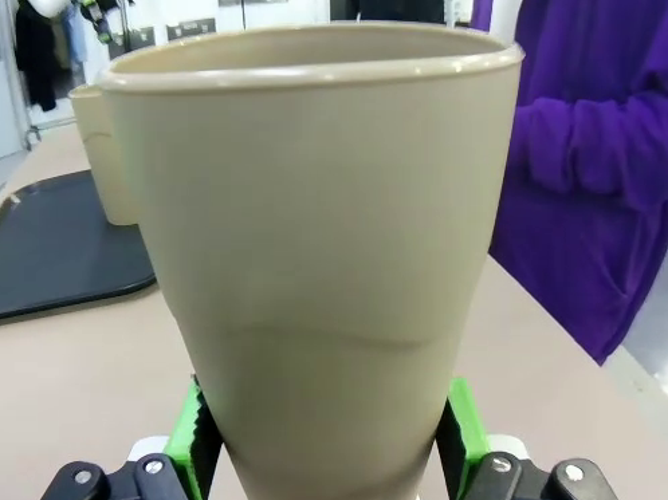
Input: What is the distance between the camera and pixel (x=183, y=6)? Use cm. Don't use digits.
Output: Three hundred fifty-five centimetres
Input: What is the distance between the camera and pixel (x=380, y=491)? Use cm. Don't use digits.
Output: Eleven centimetres
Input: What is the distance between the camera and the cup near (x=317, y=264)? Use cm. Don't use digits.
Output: Seven centimetres
